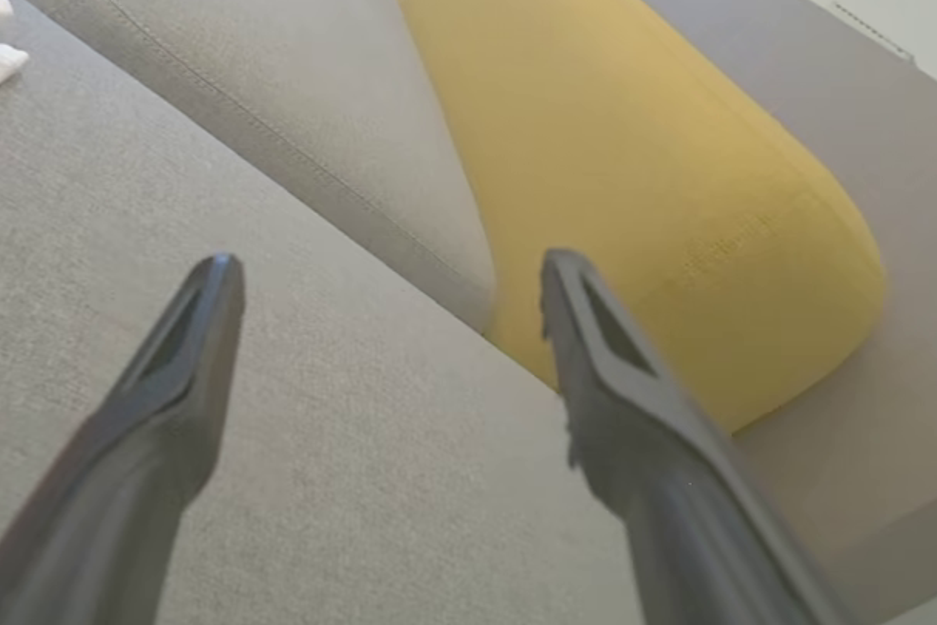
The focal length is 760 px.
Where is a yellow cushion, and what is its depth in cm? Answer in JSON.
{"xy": [636, 167], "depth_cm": 87.1}
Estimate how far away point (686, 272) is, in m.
0.772
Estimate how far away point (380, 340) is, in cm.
43.8
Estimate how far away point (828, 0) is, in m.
1.613
